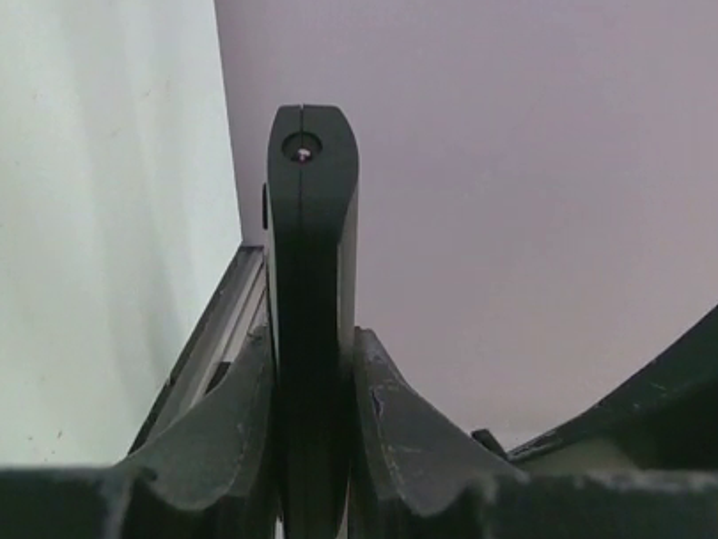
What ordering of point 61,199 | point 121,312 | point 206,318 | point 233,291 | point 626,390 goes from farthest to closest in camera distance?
point 233,291 > point 206,318 > point 121,312 > point 61,199 > point 626,390

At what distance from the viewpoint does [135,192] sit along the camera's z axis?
1.300ft

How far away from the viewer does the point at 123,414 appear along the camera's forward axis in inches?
14.71

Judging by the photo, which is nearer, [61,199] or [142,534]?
[142,534]

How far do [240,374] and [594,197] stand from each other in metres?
0.660

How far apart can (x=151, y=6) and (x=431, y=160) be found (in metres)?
0.353

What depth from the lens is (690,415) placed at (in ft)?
0.747

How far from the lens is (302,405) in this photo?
105 mm

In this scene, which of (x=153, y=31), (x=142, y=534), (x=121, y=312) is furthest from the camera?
(x=153, y=31)

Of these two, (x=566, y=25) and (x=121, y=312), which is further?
(x=566, y=25)

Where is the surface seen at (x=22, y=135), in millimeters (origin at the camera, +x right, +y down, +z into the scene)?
(-137, -54, 272)

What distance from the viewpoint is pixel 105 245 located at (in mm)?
352

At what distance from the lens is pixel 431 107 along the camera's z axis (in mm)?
684

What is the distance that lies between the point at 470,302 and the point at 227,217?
0.971ft

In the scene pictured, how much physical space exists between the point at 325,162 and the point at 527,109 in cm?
62.2

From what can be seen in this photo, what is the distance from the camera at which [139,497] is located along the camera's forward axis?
0.128 feet

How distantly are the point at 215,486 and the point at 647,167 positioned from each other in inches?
27.89

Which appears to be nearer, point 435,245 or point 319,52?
point 319,52

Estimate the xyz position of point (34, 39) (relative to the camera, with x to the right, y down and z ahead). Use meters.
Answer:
(-0.138, -0.097, 0.282)

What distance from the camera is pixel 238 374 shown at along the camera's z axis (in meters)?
0.115

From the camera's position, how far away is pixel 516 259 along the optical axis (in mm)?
749

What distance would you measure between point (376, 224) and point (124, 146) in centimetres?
38.7

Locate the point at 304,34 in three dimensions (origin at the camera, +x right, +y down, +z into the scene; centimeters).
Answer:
(-5.4, -22.8, 65.9)
